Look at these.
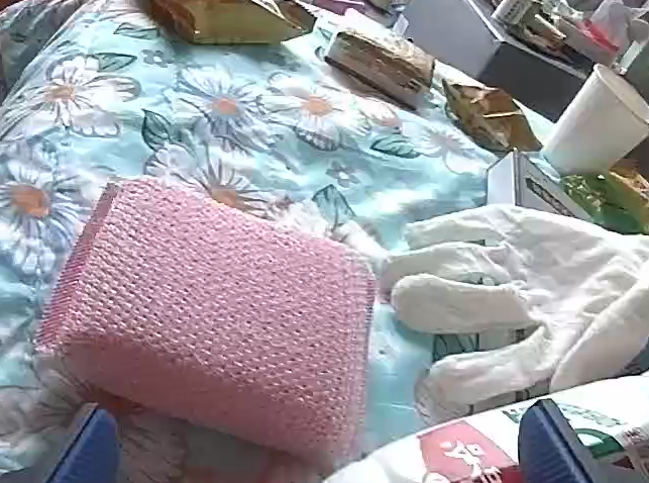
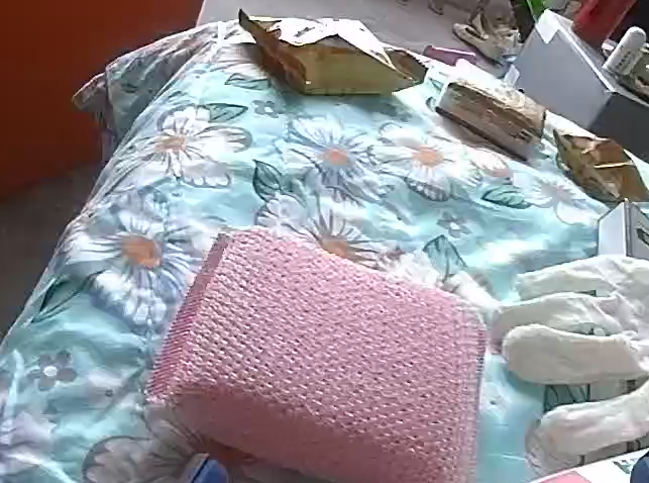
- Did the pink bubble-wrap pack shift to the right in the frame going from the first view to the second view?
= yes
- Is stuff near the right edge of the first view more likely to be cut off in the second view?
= yes
